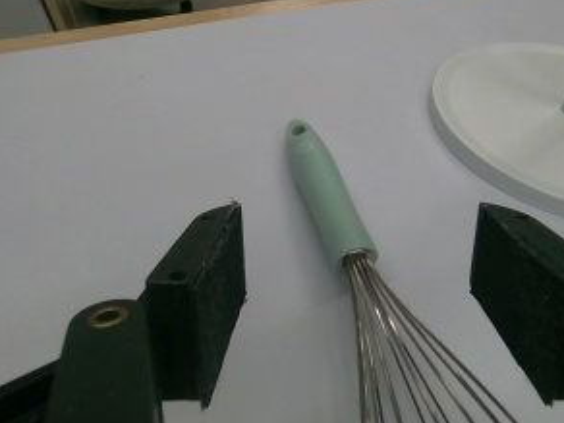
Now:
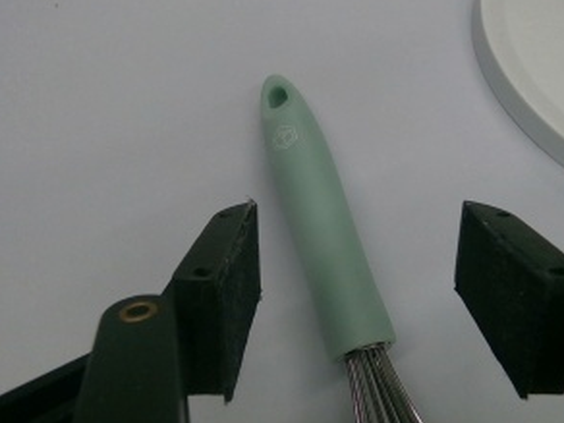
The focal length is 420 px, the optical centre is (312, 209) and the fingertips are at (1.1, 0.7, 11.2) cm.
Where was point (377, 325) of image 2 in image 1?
[363, 238]
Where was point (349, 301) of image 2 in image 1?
[344, 225]
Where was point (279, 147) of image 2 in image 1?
[300, 153]
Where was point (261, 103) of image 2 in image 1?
[286, 135]
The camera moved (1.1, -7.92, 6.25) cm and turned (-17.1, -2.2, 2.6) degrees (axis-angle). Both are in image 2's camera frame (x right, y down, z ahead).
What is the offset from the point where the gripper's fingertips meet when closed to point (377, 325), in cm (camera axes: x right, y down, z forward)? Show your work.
Match in image 1: (363, 238)
Lens distortion: small
Corrected for the turn = (363, 238) rotated by (17.1, 2.2, -2.6) degrees = (379, 108)
Disparity in y = 108 - 325 = -217 px
Pixels from centre = 108 - 209 = -101 px
Depth = (focal length × move down - pixels from centre × move ahead) / disparity = (420 × (-7.92) - (-101) × 6.25) / (-217) = (-3326.4 - (-631.25)) / (-217) = -2695.15 / (-217) = 12.4 cm
Right of the camera = (x - centre x) × depth / focal length = (377 - 312) × 12.4 / 420 = 1.9 cm
Down from the camera = (y - centre y) × depth / focal length = (325 - 209) × 12.4 / 420 = 3.4 cm
From the fingertips = (right, down, depth) - fingertips = (1.9, 3.4, 12.4) - (1.1, 0.7, 11.2) = (0.8, 2.7, 1.2) cm
Is that point where the fingertips would close? no
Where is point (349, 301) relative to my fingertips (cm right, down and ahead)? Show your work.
Match in image 1: (344, 225)
Lens distortion: small
Corrected for the turn = (344, 225) rotated by (17.1, 2.2, -2.6) degrees = (360, 95)
Disparity in y = 95 - 301 = -206 px
Pixels from centre = 95 - 209 = -114 px
Depth = (focal length × move down - pixels from centre × move ahead) / disparity = (420 × (-7.92) - (-114) × 6.25) / (-206) = (-3326.4 - (-712.5)) / (-206) = -2613.9 / (-206) = 12.7 cm
Right of the camera = (x - centre x) × depth / focal length = (349 - 312) × 12.7 / 420 = 1.1 cm
Down from the camera = (y - centre y) × depth / focal length = (301 - 209) × 12.7 / 420 = 2.8 cm
From the fingertips = (right, down, depth) - fingertips = (1.1, 2.8, 12.7) - (1.1, 0.7, 11.2) = (0.0, 2.1, 1.5) cm
Is that point where the fingertips would close? no
